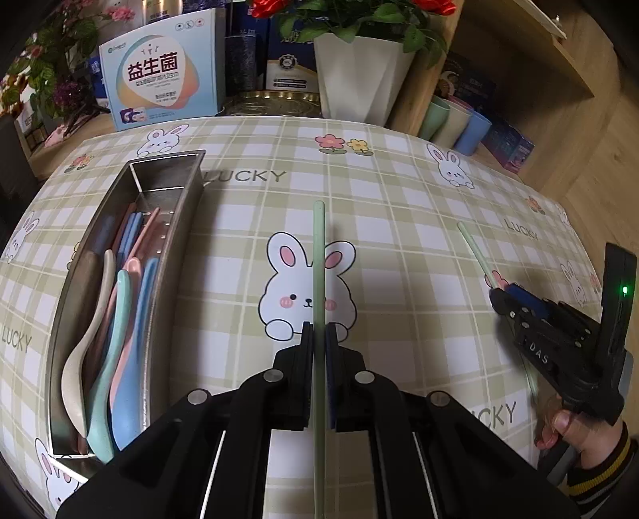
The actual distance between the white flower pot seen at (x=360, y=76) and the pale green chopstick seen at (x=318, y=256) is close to 0.314 meters.
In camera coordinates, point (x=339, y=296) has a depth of 0.183 meters.
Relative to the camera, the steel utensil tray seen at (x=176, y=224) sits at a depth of 0.150 meters.
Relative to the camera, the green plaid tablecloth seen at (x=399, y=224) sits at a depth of 0.237 meters.
